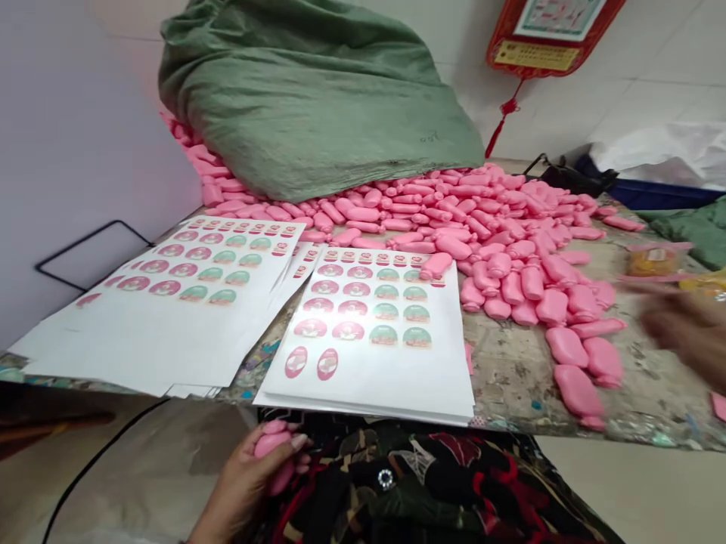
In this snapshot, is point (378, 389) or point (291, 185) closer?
point (378, 389)

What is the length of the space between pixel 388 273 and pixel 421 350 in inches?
7.05

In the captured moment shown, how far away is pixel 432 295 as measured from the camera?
1.296 feet

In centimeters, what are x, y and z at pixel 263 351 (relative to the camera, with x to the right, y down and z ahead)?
(-13.8, 14.9, 34.7)

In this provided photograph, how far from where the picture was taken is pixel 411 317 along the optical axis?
0.364m

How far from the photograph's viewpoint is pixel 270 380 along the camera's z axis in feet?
0.989

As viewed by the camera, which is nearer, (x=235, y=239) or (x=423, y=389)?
(x=423, y=389)

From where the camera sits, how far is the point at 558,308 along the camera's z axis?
35.2cm

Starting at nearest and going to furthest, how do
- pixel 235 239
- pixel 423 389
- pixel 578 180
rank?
pixel 423 389 → pixel 235 239 → pixel 578 180

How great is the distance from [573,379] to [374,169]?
0.617 m

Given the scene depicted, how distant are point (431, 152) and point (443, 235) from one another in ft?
1.159

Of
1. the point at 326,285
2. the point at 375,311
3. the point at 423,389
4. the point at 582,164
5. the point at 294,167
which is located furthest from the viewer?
the point at 582,164

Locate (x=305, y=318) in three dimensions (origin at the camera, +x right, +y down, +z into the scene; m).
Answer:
(-0.083, 0.092, 0.361)

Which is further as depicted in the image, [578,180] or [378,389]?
[578,180]

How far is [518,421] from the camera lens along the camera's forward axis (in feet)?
0.920

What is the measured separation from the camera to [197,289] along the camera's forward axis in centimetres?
41.0

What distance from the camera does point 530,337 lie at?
1.177 ft

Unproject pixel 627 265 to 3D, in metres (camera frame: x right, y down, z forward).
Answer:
(0.577, -0.019, 0.476)

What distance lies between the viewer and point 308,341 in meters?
0.335

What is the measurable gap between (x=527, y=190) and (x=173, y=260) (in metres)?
0.849

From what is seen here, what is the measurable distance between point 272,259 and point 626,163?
107.5 centimetres

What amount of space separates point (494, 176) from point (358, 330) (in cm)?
56.0

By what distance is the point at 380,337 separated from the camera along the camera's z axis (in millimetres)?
341
